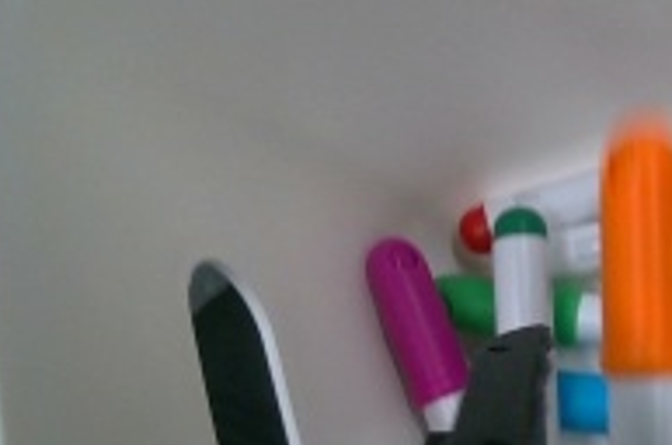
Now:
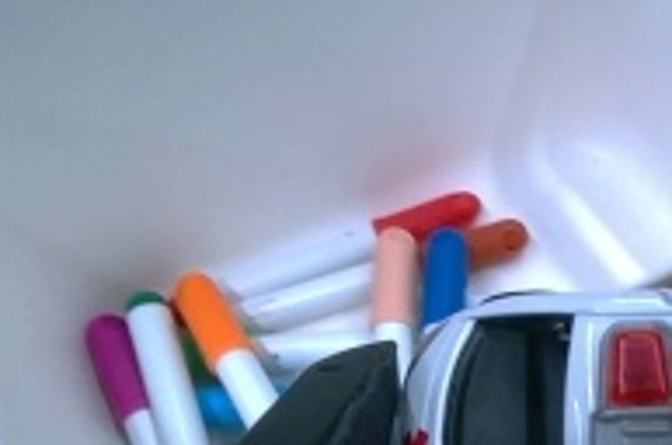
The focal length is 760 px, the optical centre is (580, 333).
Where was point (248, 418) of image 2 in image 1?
[602, 438]
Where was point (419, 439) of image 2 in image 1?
moved
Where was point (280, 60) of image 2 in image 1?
out of view
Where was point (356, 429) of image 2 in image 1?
on the gripper
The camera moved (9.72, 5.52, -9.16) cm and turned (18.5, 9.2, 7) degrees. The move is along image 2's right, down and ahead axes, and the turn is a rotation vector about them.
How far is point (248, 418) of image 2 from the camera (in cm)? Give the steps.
In image 1: (602, 438)
Lens distortion: small
With the camera's turn undone = (602, 438) rotated by (-18.5, -9.2, -7) degrees = (505, 715)
Parallax in y = 715 - 418 = 297 px
Pixels from centre = 715 - 333 = 382 px
Depth = (focal length * move down - pixels from centre * move ahead) / parallax = (760 * 5.52 - 382 * (-9.16)) / 297 = (4195.2 - (-3499.12)) / 297 = 7694.32 / 297 = 25.9 cm
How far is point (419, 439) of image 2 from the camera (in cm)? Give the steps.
In image 1: it moved, so can't triangulate
Depth: about 8.5 cm
